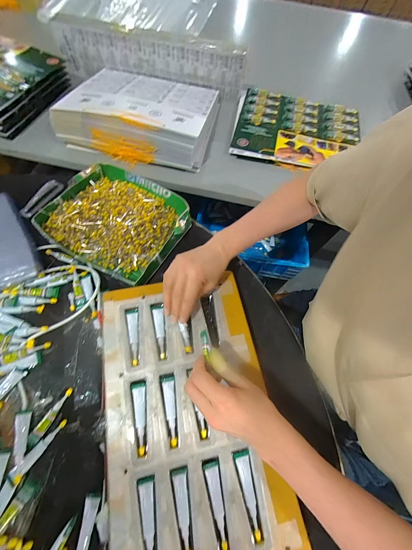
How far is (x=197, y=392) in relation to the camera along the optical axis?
0.863 ft

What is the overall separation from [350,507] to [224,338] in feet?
0.723

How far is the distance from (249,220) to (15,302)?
41.8 cm

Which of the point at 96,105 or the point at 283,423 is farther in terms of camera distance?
the point at 96,105

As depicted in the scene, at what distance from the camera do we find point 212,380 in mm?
259

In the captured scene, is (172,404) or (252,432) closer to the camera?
(252,432)

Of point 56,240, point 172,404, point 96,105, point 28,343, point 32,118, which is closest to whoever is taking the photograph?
point 172,404

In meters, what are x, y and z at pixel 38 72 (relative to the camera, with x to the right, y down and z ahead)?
(-0.420, -0.506, 0.567)

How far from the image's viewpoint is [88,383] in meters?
0.355

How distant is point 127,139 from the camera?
1.650 feet

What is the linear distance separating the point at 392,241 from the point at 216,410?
23.7cm

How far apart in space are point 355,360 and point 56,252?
0.500 m

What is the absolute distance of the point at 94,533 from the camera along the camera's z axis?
0.920ft

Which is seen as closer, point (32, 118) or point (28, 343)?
point (28, 343)

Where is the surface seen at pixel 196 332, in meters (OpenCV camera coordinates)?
(-0.015, 0.092, 0.362)

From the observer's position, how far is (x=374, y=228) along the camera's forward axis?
213 millimetres

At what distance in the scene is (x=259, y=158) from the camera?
23.12 inches

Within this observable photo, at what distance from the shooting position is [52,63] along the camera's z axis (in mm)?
587

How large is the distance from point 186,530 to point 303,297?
0.441 m

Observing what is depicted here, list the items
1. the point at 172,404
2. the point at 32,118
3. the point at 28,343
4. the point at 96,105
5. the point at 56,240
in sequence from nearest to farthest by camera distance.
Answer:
the point at 172,404
the point at 28,343
the point at 56,240
the point at 96,105
the point at 32,118

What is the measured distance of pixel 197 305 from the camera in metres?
0.381

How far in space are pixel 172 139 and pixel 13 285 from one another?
16.49 inches

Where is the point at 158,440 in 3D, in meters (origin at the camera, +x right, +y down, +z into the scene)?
(-0.063, 0.218, 0.299)
